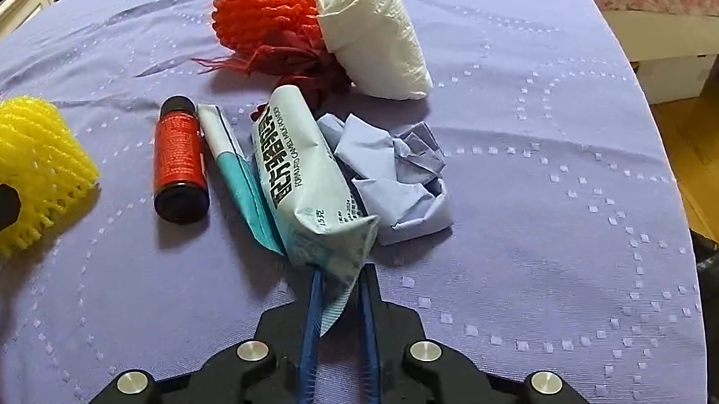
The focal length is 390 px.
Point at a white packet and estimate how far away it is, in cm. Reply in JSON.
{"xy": [324, 230], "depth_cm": 11.3}
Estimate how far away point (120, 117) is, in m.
0.21
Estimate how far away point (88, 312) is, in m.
0.13
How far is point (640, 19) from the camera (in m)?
0.70
